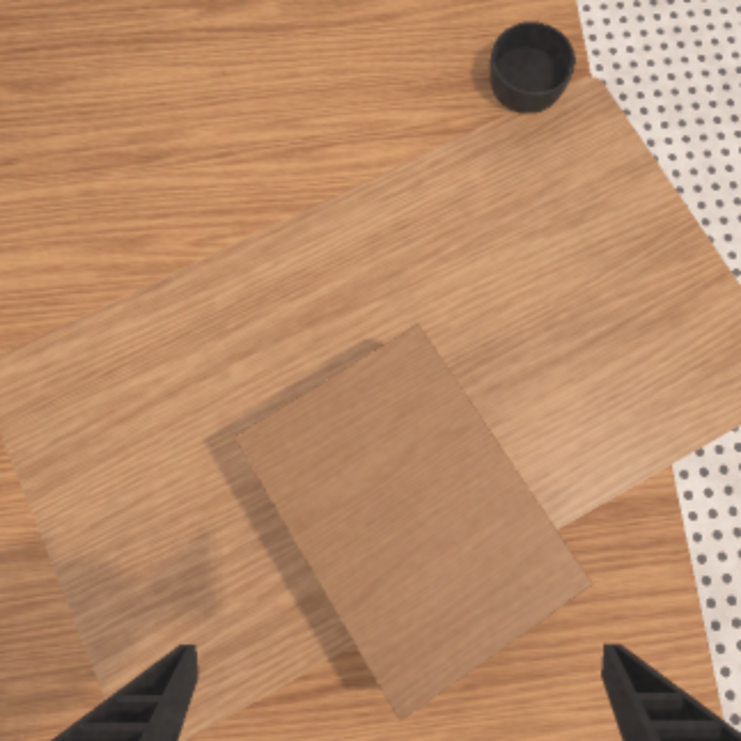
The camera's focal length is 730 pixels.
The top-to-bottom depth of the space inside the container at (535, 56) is 2.4 centimetres.
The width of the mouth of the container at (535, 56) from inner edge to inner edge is 5.7 centimetres.
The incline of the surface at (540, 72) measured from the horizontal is 0 deg.
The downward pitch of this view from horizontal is 78 deg.
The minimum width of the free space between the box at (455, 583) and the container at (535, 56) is 20.0 centimetres.
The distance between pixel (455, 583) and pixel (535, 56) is 39.2 centimetres.
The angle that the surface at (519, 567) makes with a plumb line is 90 deg.
